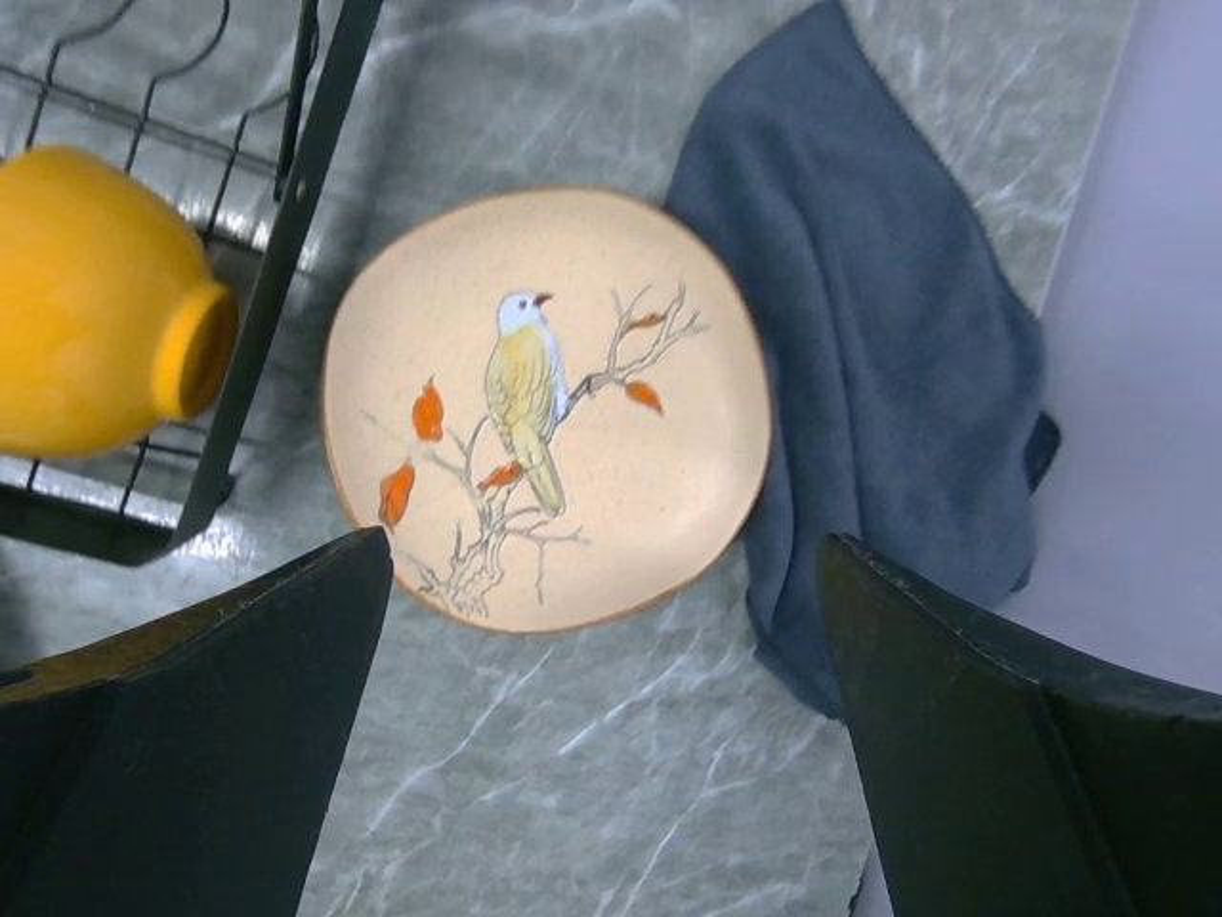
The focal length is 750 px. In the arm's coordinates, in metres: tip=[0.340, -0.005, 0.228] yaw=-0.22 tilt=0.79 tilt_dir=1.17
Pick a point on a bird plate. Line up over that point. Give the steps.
Bird plate: pixel (548, 409)
Going straight down, the gripper lands at: (539, 450)
Gap right in the image ≈ 0.004 m
Gap up in the image ≈ 0.019 m
Image right, in the arm's axes = (cos(yaw), sin(yaw)) = (cos(-0.22), sin(-0.22)) = (0.976, -0.218)
Image up, in the arm's axes = (-sin(yaw), cos(yaw)) = (0.218, 0.976)
Move = gap right × image right + gap up × image up = 0.004 × (0.976, -0.218) + 0.019 × (0.218, 0.976) = (0.008, 0.018) m
Goal = tip + move = (0.340, -0.005) + (0.008, 0.018) = (0.348, 0.013) m
Distance to move = √(0.008² + 0.018²) = 0.01970 m
Lined up to begin with (within 0.02 m)? 0.01970 < 0.02, so yes
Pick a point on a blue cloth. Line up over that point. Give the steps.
Blue cloth: pixel (902, 344)
Going straight down, the gripper lands at: (539, 450)
Gap right in the image ≈ 0.188 m
Gap up in the image ≈ 0.051 m
Image right, in the arm's axes = (cos(yaw), sin(yaw)) = (cos(-0.22), sin(-0.22)) = (0.976, -0.218)
Image up, in the arm's axes = (-sin(yaw), cos(yaw)) = (0.218, 0.976)
Move = gap right × image right + gap up × image up = 0.188 × (0.976, -0.218) + 0.051 × (0.218, 0.976) = (0.195, 0.009) m
Goal = tip + move = (0.340, -0.005) + (0.195, 0.009) = (0.535, 0.004) m
Distance to move = √(0.195² + 0.009²) = 0.195 m
Lined up to begin with (within 0.02 m)? 0.195 ≥ 0.02, so no
